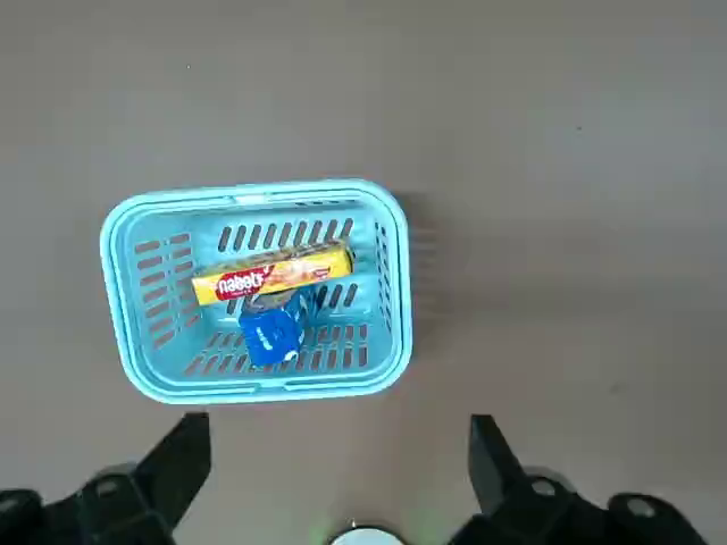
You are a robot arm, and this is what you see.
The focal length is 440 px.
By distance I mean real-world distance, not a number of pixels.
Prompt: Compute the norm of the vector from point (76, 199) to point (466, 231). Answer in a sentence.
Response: As the crow flies, point (76, 199) to point (466, 231) is 55.9 cm.

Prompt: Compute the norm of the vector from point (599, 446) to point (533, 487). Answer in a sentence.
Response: As the crow flies, point (599, 446) to point (533, 487) is 72.8 cm.

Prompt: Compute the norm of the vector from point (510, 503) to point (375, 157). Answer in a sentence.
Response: As the crow flies, point (510, 503) to point (375, 157) is 56.1 cm.

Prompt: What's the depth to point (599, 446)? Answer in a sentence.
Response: The distance from the camera to point (599, 446) is 70.0 cm.

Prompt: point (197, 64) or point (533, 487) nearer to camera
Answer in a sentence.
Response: In the comparison between point (197, 64) and point (533, 487), the closer to the camera is point (533, 487).

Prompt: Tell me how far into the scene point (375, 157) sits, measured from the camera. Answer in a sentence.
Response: Relative to the camera, point (375, 157) sits at a depth of 61.0 cm.

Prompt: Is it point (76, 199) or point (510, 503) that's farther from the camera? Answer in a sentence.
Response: Of the pair point (76, 199) and point (510, 503), the one farther out is point (76, 199).

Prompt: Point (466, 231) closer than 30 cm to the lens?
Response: No.

